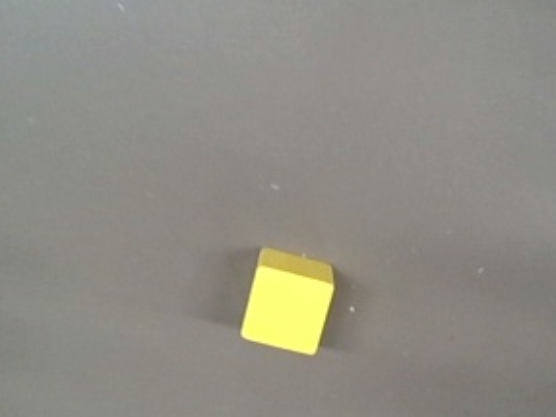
Query: How far away does point 537,187 sit from the point where this was shot?
(A) 0.244m
(B) 1.013m
(C) 2.062m
(D) 0.497m
Result: (D) 0.497m
Query: How far away does the yellow block seen at 287,301 sit from the point where this was shot?
(A) 0.473m
(B) 0.218m
Result: (A) 0.473m
Query: How far away does point 140,90 sit from the point where this was shot?
(A) 0.731m
(B) 0.506m
(C) 1.058m
Result: (B) 0.506m
